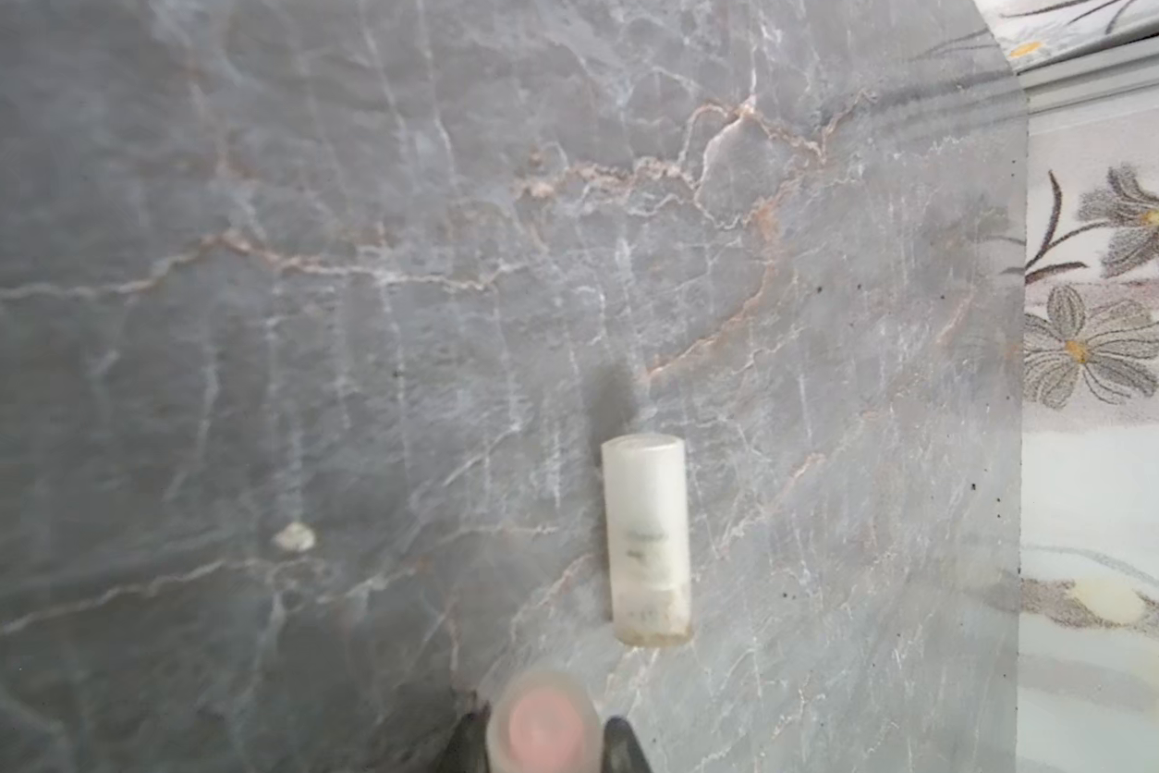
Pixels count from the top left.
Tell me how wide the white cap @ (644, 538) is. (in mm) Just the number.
15
